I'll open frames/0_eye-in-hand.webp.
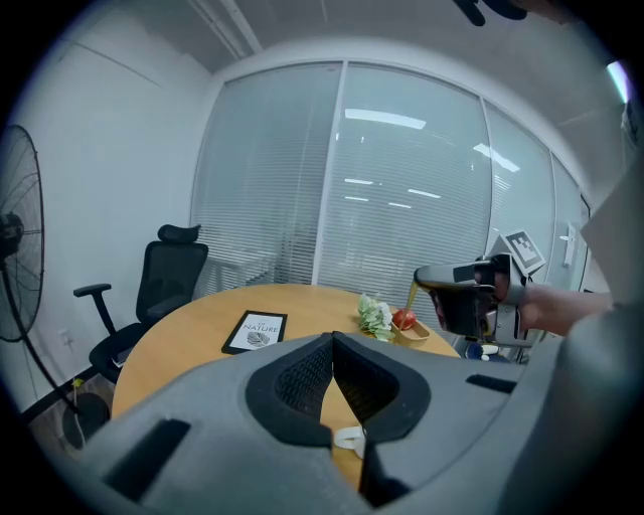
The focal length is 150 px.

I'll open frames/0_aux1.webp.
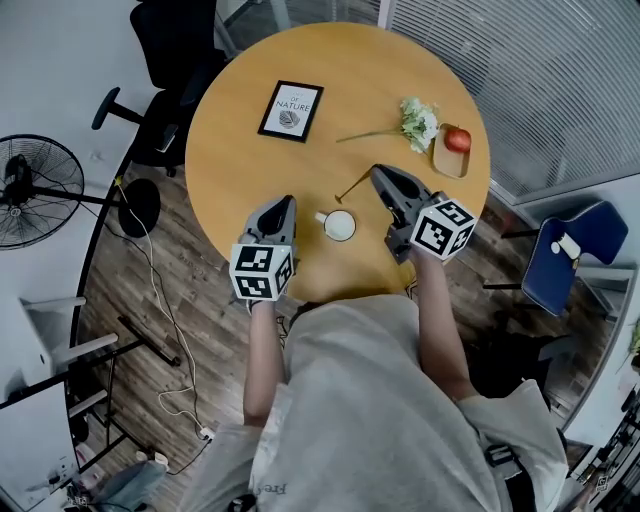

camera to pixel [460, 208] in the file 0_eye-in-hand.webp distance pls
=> 28.2 in
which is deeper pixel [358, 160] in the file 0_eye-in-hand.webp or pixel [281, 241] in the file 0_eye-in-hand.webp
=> Pixel [281, 241] in the file 0_eye-in-hand.webp
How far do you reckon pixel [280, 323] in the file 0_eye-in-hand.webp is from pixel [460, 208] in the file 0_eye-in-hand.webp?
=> 43.9 in
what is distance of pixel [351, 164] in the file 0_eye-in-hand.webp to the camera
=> 30.1 in
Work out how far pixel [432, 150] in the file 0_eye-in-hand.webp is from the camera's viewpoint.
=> 26.9 in
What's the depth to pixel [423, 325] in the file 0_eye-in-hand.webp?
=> 19.1 in
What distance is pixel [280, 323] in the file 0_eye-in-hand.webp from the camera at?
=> 18.2 in
